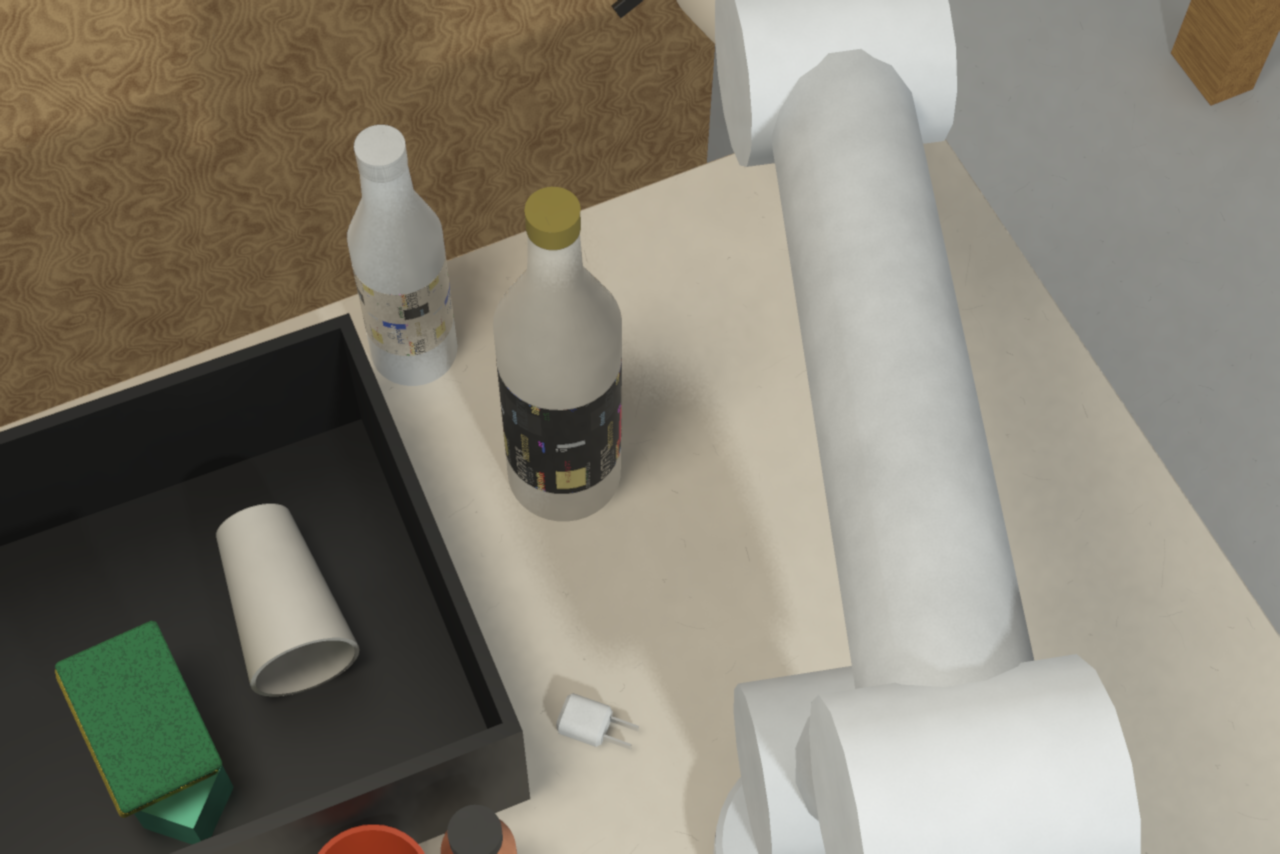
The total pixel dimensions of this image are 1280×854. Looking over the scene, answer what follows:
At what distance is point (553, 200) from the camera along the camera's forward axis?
41.37 inches

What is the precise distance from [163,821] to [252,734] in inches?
3.34

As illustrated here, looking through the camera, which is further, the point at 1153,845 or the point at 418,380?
the point at 418,380

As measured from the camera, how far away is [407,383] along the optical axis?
133.9cm

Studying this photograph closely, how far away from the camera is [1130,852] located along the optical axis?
739 millimetres

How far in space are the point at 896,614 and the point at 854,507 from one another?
6.0 centimetres

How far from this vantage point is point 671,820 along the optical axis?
1.195 meters

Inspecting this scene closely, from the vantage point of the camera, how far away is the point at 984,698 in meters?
0.754

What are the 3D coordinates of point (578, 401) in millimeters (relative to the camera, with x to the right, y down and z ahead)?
(-36, -15, 1157)

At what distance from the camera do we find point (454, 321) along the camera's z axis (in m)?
1.367

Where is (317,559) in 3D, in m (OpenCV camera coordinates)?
(-0.210, 0.086, 1.274)

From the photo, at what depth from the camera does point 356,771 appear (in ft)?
3.952

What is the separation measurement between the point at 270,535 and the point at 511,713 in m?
0.216

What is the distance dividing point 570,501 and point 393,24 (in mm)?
578

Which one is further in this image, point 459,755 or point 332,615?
point 332,615

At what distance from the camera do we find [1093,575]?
1.279m

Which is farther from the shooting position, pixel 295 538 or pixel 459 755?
pixel 295 538
